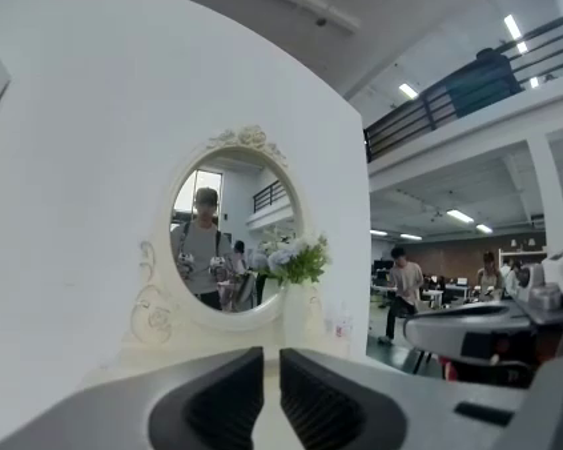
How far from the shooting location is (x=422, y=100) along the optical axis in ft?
7.67

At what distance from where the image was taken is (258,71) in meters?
0.78

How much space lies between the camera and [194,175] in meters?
0.60

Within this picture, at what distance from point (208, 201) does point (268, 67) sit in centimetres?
69.2

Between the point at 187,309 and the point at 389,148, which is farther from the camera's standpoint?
the point at 389,148

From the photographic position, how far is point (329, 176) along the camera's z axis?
868mm

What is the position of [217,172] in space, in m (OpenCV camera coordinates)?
(-0.211, -0.178, 0.648)

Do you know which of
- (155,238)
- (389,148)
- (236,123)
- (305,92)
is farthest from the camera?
(389,148)

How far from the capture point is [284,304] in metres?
0.60

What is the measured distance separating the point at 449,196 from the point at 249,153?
4.29 m

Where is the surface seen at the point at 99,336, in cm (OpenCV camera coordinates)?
(-50.6, 29.4, 38.2)

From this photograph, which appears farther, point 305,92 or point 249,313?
point 305,92

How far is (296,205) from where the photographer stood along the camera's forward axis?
75.1 cm

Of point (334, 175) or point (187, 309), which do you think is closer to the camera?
point (187, 309)

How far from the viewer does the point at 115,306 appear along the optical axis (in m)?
0.42

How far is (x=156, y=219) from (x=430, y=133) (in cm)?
294.1

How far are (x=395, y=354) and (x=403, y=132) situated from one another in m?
3.08

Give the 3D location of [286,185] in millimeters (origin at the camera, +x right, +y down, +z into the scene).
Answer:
(20, -147, 749)

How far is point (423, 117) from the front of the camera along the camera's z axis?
234.2cm

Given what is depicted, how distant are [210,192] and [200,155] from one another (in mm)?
125

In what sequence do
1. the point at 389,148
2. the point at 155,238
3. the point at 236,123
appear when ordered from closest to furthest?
the point at 155,238 < the point at 236,123 < the point at 389,148

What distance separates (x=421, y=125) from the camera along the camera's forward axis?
238.4 cm
